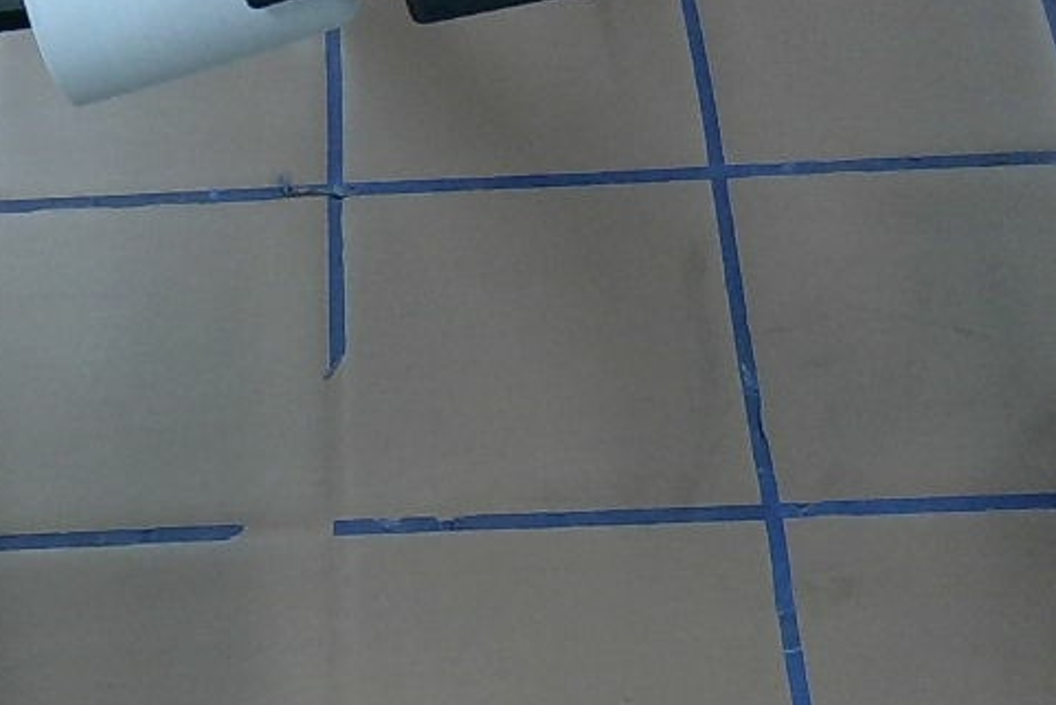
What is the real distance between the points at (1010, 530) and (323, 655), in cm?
39.2
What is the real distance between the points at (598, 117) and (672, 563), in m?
0.32
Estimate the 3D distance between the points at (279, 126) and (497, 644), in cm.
38.4
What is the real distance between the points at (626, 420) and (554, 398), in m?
0.04
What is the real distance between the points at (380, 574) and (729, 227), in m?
0.32
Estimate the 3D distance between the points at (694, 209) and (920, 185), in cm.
14.1
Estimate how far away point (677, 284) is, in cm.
94.1
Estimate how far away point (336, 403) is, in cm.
91.5
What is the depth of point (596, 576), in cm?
86.4
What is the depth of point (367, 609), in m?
0.86
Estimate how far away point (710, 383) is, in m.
0.91
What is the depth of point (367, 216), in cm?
97.1
